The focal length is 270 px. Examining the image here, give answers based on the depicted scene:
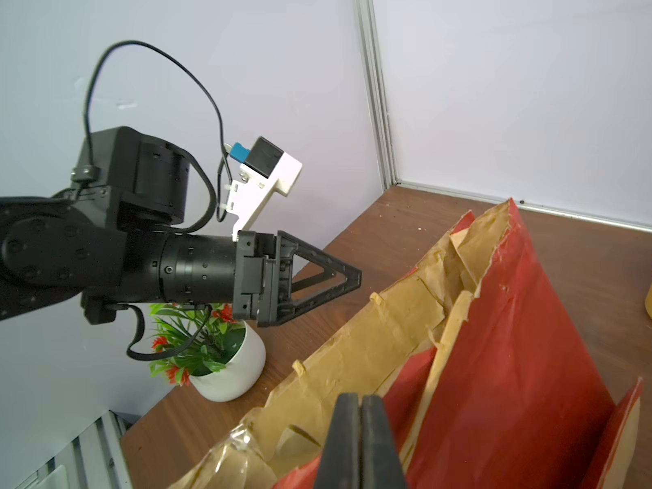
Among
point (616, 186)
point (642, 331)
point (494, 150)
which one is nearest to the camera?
point (642, 331)

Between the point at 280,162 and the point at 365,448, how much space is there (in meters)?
0.25

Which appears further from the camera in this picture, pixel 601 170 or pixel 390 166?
pixel 390 166

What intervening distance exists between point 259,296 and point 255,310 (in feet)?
0.04

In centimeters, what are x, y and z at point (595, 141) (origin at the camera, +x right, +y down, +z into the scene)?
(44.8, -15.9, 42.4)

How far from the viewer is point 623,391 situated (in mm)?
282

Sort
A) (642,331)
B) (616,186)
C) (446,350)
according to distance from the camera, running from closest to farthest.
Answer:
(446,350)
(642,331)
(616,186)

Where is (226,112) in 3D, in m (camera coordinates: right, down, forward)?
(-0.163, -0.205, 0.470)

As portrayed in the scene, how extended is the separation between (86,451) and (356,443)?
56.8cm

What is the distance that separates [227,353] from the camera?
41.9 centimetres

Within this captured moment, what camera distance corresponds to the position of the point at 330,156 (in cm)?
62.5

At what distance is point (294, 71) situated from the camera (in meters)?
0.52

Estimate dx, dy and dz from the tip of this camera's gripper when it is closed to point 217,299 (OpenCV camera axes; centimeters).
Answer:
(-10.0, -0.7, 14.8)

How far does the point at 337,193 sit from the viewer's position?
66.9 centimetres

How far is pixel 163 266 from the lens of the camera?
0.783 feet

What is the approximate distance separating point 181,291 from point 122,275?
45mm

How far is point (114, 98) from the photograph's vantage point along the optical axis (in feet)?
1.26

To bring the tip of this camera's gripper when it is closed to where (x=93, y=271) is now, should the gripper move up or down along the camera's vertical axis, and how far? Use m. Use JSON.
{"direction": "up", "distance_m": 0.033}

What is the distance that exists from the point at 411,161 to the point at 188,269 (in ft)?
2.00

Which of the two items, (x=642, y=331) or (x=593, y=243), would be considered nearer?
(x=642, y=331)

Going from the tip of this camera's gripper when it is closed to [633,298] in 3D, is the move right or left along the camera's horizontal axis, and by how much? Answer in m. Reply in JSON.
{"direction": "right", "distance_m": 0.426}

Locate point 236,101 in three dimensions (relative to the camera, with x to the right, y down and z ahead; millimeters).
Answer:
(-148, -225, 473)

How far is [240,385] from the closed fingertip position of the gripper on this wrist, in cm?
34.2

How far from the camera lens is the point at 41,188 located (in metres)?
0.37

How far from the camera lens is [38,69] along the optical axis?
34.2cm

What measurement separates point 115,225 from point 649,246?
0.72 m
